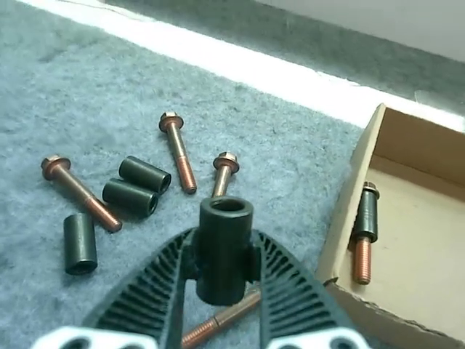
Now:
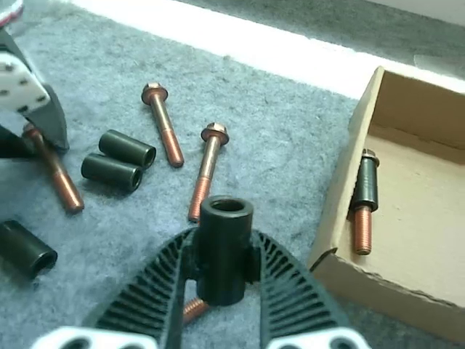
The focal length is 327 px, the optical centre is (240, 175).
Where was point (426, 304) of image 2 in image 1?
[419, 333]
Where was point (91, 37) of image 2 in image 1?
[113, 64]
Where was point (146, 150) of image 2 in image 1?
[162, 176]
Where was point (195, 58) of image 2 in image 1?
[209, 87]
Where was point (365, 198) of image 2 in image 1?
[366, 228]
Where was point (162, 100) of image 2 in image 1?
[178, 128]
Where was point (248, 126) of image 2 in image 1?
[256, 155]
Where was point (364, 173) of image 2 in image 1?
[365, 205]
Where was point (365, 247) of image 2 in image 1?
[365, 277]
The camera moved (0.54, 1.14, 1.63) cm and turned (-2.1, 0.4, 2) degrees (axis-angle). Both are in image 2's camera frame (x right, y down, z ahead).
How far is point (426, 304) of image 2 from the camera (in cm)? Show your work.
In image 1: (419, 333)
Lens distortion: small
Corrected for the turn = (419, 333) rotated by (2.1, -0.4, -2) degrees = (418, 312)
Disparity in x = 418 - 426 = -8 px, too small to triangulate
Depth ≈ 14.7 cm
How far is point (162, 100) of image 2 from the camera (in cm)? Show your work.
In image 1: (178, 128)
Lens distortion: small
Corrected for the turn = (178, 128) rotated by (2.1, -0.4, -2) degrees = (173, 118)
Disparity in y = 118 - 100 = 18 px
Pixels from centre = 118 - 175 = -57 px
Depth = (focal length * move down - pixels from centre * move ahead) / disparity = (327 * 1.14 - (-57) * 1.63) / 18 = (372.78 - (-92.91)) / 18 = 465.69 / 18 = 25.9 cm
